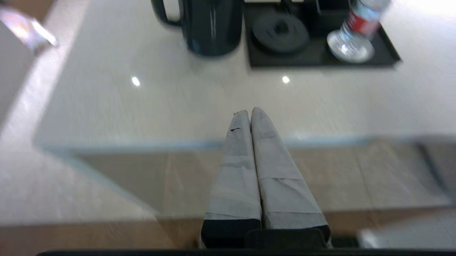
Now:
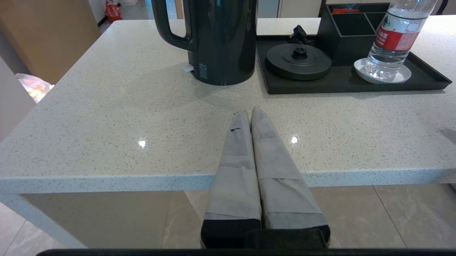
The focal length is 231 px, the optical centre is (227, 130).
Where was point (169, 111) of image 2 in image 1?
[169, 84]
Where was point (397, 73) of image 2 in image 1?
[363, 49]
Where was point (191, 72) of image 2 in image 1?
[185, 43]
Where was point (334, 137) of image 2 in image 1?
[299, 110]
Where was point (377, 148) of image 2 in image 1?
[328, 119]
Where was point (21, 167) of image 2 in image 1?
[64, 134]
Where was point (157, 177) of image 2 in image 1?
[166, 142]
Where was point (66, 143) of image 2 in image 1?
[92, 114]
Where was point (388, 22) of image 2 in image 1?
[356, 6]
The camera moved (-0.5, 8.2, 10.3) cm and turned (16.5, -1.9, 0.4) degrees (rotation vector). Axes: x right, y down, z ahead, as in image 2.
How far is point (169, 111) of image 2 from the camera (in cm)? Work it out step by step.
In image 1: (169, 84)
Lens distortion: small
Corrected for the turn = (169, 84) rotated by (-16.5, 1.9, -0.4) degrees = (178, 152)
Parallax in y = 152 - 111 = 41 px
Pixels from centre = 152 - 130 = 22 px
Depth = (focal length * move down - pixels from centre * move ahead) / parallax = (231 * 8.2 - 22 * 10.3) / 41 = (1894.2 - 226.6) / 41 = 1667.6 / 41 = 40.7 cm
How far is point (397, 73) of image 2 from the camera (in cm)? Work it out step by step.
In image 1: (363, 49)
Lens distortion: small
Corrected for the turn = (363, 49) rotated by (-16.5, 1.9, -0.4) degrees = (365, 117)
Parallax in y = 117 - 73 = 44 px
Pixels from centre = 117 - 130 = -13 px
Depth = (focal length * move down - pixels from centre * move ahead) / parallax = (231 * 8.2 - (-13) * 10.3) / 44 = (1894.2 - (-133.9)) / 44 = 2028.1 / 44 = 46.1 cm
